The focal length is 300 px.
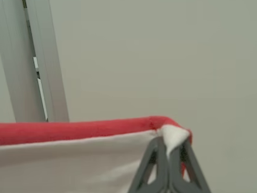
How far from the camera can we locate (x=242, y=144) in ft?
1.307

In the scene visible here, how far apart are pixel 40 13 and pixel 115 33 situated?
10.3 cm

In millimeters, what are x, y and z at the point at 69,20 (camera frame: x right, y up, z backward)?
(-76, 99, -409)

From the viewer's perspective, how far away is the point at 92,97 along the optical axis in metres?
0.419

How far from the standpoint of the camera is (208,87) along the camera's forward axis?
15.49 inches

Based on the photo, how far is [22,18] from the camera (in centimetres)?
42.6

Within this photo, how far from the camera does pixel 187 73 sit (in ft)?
1.296

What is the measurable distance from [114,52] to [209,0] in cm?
13.9

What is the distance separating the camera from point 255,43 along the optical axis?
37.6 cm

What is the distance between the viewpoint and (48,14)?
0.413 meters

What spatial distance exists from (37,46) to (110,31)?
104mm

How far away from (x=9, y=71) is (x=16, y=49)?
3.4 cm

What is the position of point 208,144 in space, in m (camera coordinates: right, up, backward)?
(0.112, -0.068, -0.406)

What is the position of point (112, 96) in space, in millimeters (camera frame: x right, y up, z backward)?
(-21, -1, -414)

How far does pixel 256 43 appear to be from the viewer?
0.376 metres

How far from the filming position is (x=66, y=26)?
41.0 cm
